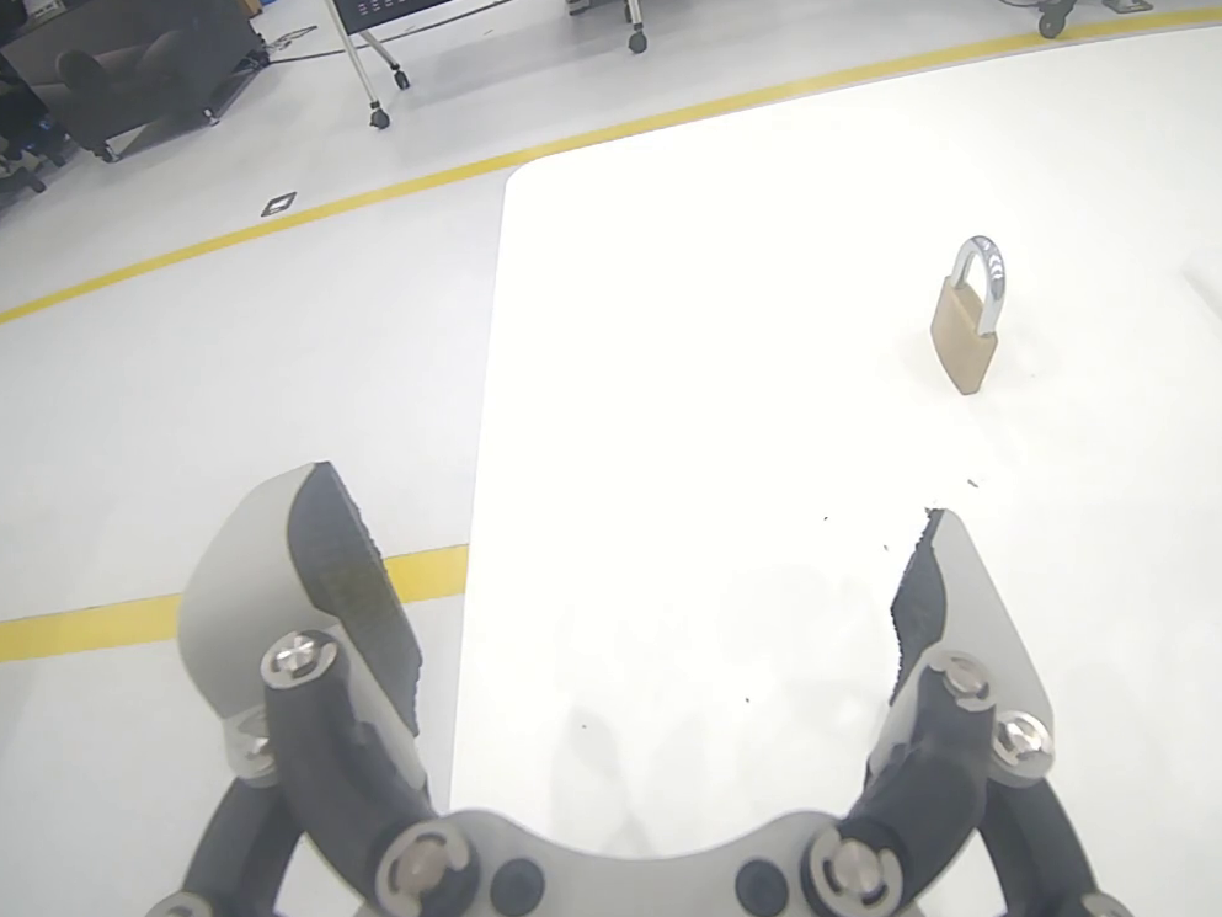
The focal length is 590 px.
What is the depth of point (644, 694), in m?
0.23
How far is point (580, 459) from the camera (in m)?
0.30
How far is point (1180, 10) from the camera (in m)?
1.64
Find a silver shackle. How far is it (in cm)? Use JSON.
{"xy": [976, 248], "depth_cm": 24.1}
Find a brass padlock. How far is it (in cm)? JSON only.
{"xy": [965, 320], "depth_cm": 25.7}
